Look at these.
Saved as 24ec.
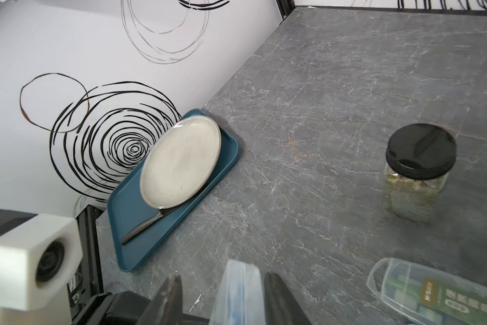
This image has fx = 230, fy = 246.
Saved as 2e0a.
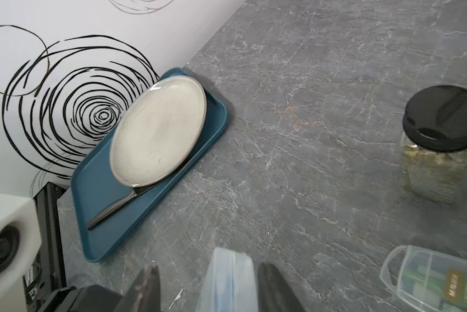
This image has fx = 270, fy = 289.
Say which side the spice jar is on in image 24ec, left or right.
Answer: right
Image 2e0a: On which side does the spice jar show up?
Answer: right
